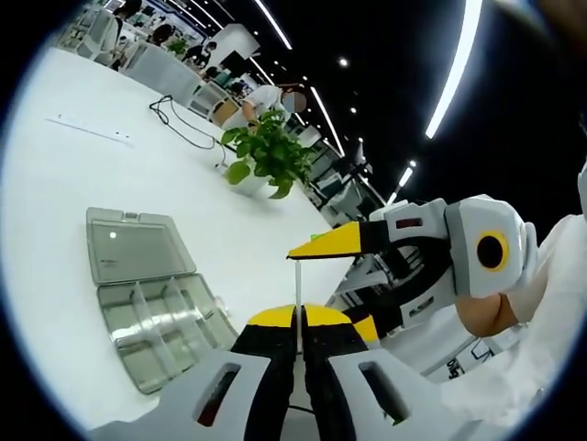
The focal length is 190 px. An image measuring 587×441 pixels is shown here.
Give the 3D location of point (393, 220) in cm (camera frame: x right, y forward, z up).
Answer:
(6.7, 12.3, -0.1)

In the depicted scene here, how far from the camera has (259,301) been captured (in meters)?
0.369

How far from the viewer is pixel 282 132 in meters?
0.618

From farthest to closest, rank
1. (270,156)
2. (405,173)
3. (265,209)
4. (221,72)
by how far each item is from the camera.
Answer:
(405,173) → (221,72) → (265,209) → (270,156)

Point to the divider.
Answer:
(298, 281)

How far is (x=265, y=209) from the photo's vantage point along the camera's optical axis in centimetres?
77.8

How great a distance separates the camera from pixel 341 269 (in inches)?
41.07

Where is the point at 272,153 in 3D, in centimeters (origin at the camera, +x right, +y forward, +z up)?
(-7.9, 59.3, 21.1)

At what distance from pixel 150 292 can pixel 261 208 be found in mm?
592

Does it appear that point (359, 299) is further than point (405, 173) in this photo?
No

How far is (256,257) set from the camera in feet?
1.575

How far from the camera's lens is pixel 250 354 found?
0.190ft

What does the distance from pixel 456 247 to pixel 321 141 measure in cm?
578.1

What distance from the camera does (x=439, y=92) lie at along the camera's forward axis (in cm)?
178.2

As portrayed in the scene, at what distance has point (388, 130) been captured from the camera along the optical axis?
141.39 inches

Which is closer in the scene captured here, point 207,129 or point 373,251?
point 373,251

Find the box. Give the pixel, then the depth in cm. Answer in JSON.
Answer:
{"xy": [138, 262], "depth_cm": 18.4}

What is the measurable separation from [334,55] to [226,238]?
13.665 ft

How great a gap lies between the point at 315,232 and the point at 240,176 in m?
0.663
